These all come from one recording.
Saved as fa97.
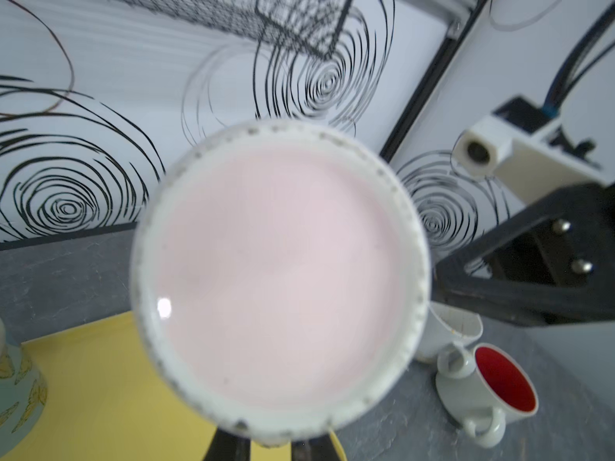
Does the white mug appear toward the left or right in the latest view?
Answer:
right
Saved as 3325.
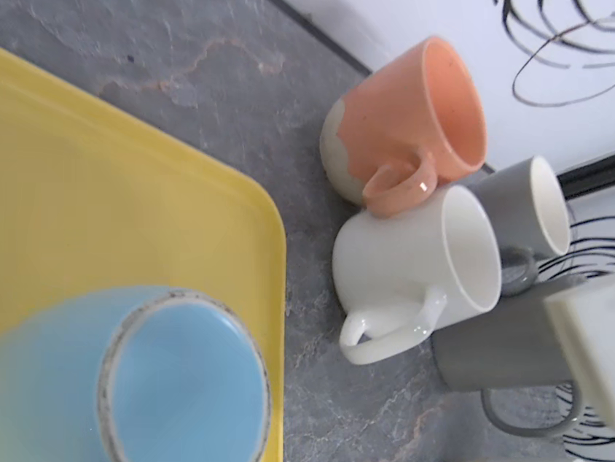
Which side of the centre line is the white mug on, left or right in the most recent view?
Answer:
right
